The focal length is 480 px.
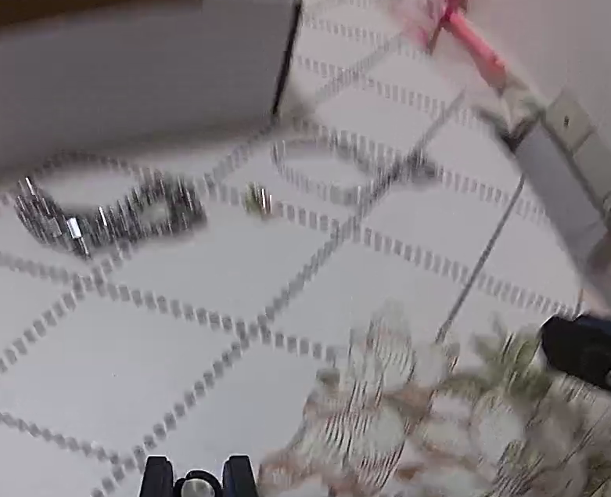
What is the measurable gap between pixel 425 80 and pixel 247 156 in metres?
0.14

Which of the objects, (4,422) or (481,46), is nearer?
(4,422)

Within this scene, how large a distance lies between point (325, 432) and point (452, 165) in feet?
0.52

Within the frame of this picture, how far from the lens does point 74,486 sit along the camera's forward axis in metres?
0.12

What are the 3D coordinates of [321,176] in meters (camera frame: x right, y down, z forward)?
(0.008, -0.032, 0.216)

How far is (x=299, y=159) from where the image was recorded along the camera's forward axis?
21.9 centimetres

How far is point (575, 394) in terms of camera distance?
0.631ft

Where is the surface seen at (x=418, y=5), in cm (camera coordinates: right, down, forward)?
(21.6, -42.7, 75.0)

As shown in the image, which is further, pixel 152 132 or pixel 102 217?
pixel 152 132

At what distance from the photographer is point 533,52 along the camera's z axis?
0.70 meters

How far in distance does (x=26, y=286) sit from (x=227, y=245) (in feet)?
0.26

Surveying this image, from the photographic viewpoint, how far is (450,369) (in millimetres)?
180

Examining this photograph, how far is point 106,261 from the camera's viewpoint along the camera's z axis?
16.7 centimetres

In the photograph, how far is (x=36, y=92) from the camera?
0.510 feet

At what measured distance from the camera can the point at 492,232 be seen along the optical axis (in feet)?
0.75

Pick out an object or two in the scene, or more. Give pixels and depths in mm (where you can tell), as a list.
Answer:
- small black ring (198, 492)
- open white cardboard box (73, 102): 168 mm
- dark sparkly bracelet (111, 212)
- silver chain necklace (346, 174)

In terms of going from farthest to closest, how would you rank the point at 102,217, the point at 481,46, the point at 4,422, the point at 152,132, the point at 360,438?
the point at 481,46
the point at 152,132
the point at 102,217
the point at 360,438
the point at 4,422

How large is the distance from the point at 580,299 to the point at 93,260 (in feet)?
0.76
